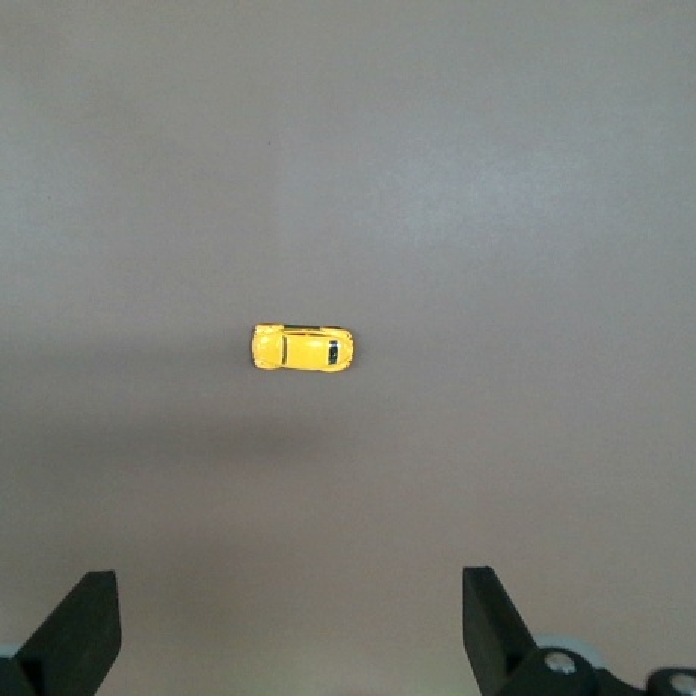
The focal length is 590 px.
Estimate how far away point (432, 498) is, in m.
0.656
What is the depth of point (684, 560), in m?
0.646
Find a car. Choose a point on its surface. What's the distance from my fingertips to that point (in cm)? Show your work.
Where the fingertips would meet: at (292, 577), depth ~ 16.4 cm
Car: at (302, 346), depth ~ 59.2 cm
Forward = object depth - fingertip depth = 59.2 - 16.4 = 42.8 cm
Right of the fingertips ~ -1.8 cm
Down from the fingertips ~ -7.8 cm
Straight-line distance = sqrt(forward**2 + right**2 + down**2) = sqrt(42.8**2 + (-1.8)**2 + (-7.8)**2) = 43.5 cm
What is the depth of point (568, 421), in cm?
62.8
